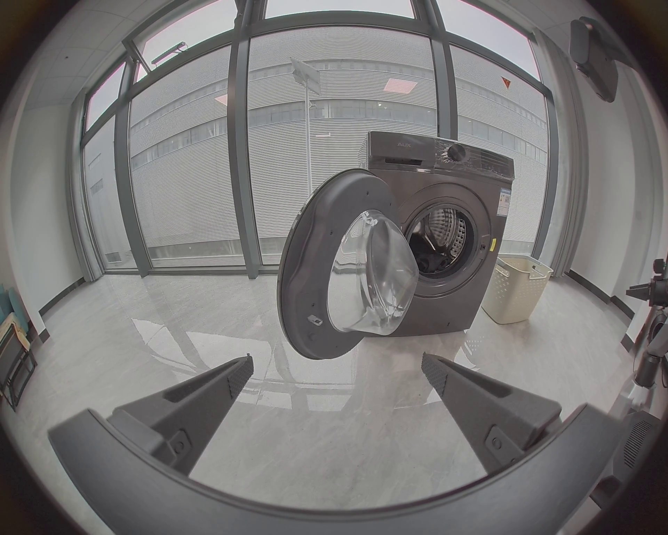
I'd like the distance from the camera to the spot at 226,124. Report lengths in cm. 97.1 centimetres.
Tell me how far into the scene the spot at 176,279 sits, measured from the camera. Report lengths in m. 1.356 metres.
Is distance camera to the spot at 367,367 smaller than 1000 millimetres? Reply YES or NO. YES.
